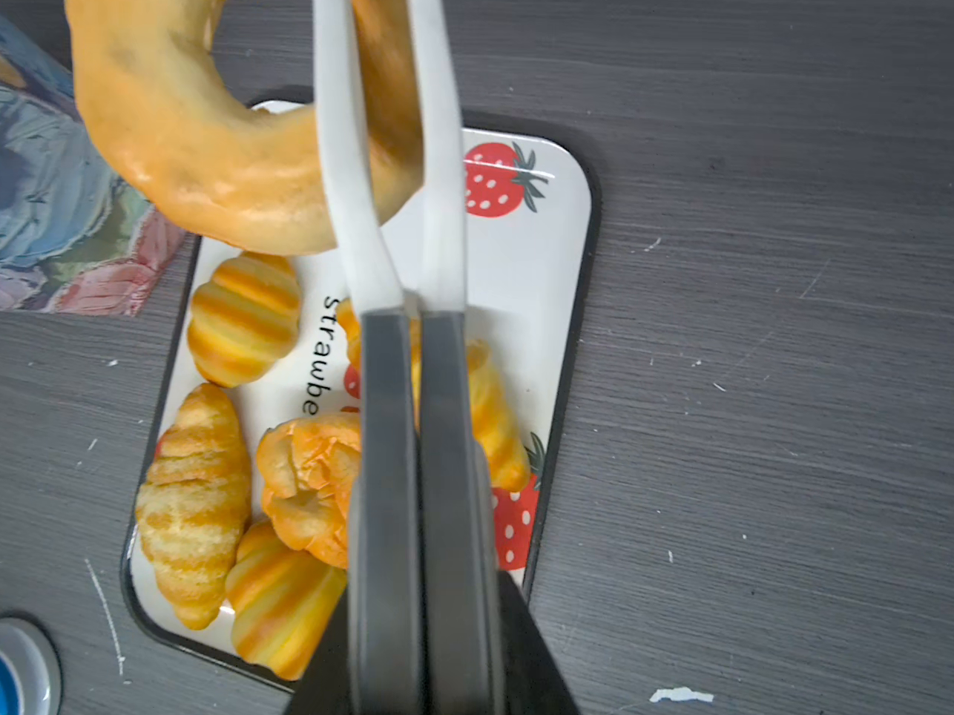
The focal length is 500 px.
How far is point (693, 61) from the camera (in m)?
0.319
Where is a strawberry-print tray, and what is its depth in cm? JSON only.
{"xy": [531, 188], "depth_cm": 32.4}
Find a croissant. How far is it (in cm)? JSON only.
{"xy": [194, 494], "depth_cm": 30.2}
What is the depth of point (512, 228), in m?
0.325
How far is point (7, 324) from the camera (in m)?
0.393
